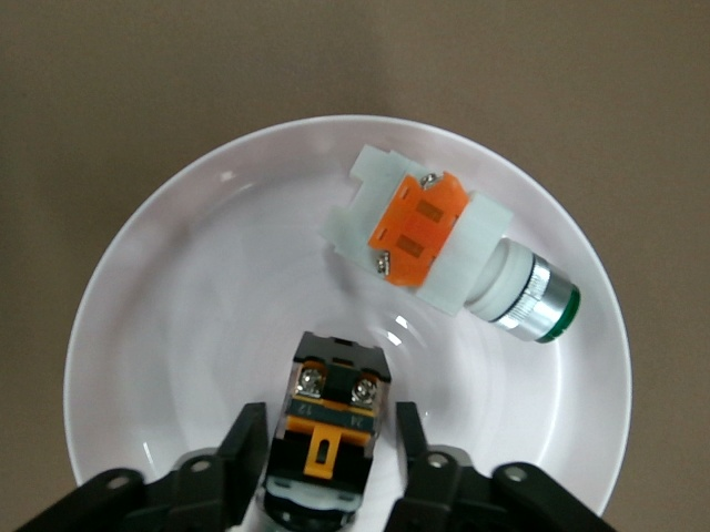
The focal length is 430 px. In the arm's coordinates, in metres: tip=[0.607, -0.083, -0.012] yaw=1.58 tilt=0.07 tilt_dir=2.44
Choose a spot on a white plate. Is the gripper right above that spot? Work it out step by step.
White plate: at (205, 290)
Spot straight below the gripper: (329, 423)
Gap right in the image: about -0.043 m
Gap up in the image: about 0.053 m
Image right, in the arm's axes = (cos(yaw), sin(yaw)) = (cos(1.58), sin(1.58)) = (-0.009, 1.000)
Image up, in the arm's axes = (-sin(yaw), cos(yaw)) = (-1.000, -0.009)
Move = gap right * image right + gap up * image up = -0.043 * (-0.009, 1.000) + 0.053 * (-1.000, -0.009) = (-0.053, -0.043) m
New position = tip + move = (0.607, -0.083) + (-0.053, -0.043) = (0.554, -0.126) m
Length of the move = sqrt((-0.053)^2 + (-0.043)^2) = 0.068 m
Lined up (within 0.02 m)? 0.068 >= 0.02, so no
